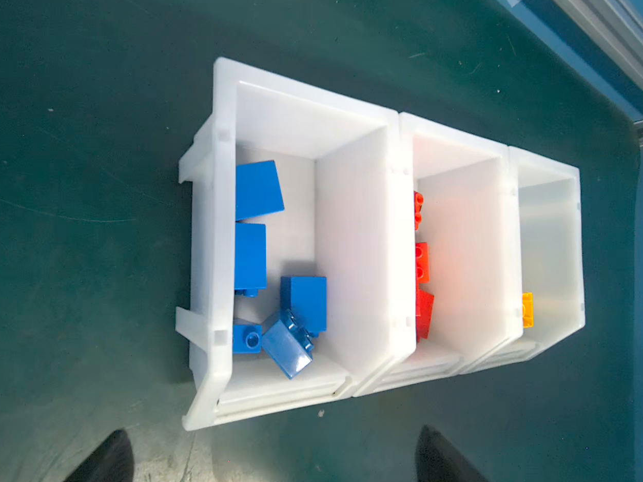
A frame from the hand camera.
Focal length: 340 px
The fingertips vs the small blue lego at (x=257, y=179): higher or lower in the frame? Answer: In the frame, the fingertips appear lower than the small blue lego at (x=257, y=179).
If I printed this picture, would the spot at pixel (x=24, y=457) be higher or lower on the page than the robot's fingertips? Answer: The spot at pixel (x=24, y=457) is lower in the picture.
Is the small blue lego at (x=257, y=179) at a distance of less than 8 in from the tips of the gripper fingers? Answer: Yes
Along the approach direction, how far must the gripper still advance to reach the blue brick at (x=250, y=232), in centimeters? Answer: It's 13.2 cm.
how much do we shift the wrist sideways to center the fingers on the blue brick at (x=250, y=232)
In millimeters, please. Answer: 12 mm left or so.
